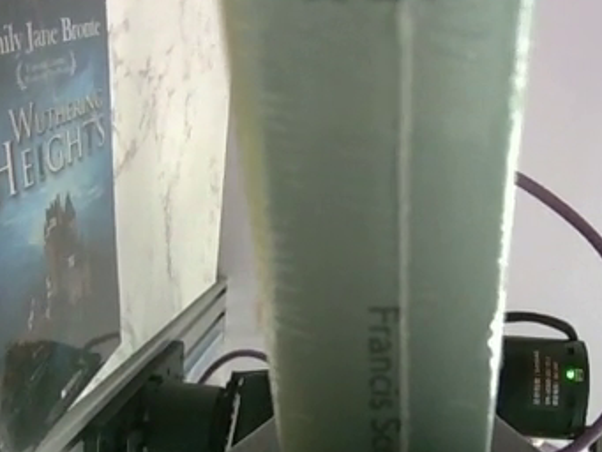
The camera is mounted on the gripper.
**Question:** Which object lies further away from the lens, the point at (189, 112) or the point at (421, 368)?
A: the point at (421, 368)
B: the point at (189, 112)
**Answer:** B

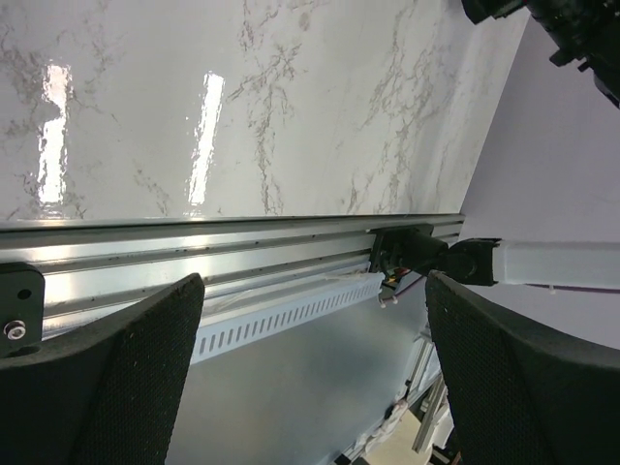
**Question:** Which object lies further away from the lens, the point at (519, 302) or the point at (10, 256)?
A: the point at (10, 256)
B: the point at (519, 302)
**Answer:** B

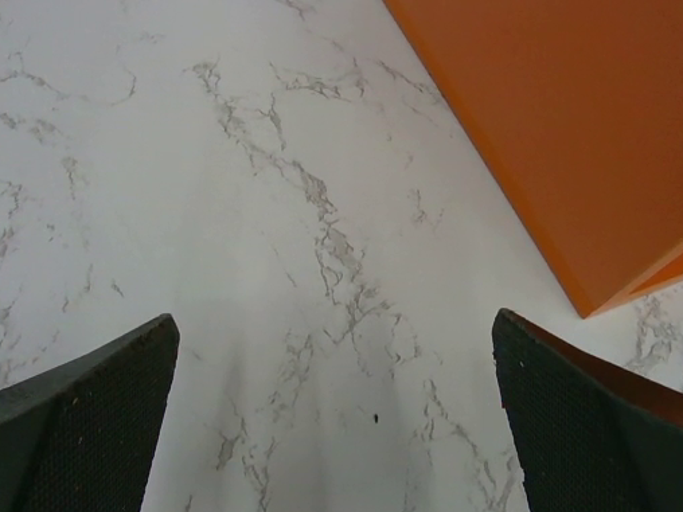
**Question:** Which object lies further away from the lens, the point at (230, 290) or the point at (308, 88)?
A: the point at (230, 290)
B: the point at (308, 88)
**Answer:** B

